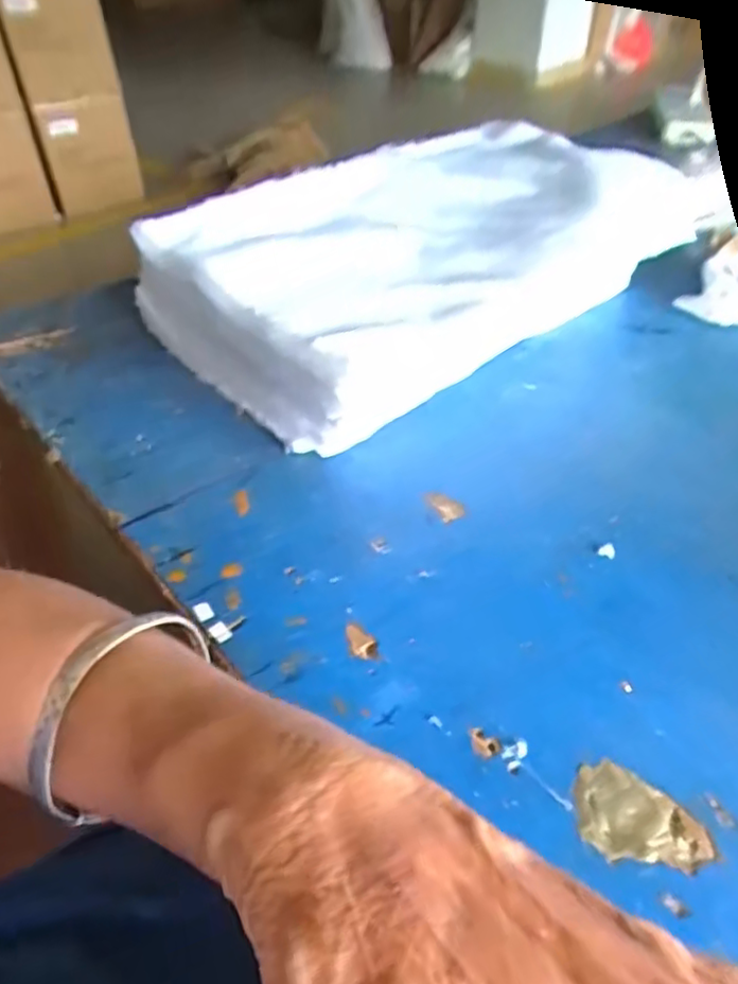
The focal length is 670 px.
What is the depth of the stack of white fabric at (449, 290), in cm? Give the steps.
Edges: (168, 351), (691, 191)
Real size ≈ 46.3 cm
Apparent size = √((691 − 168)² + (351 − 191)²) = 547 px
Distance = focal length × real size ÷ apparent size = 670 × 46.3 ÷ 547 = 56.7 cm
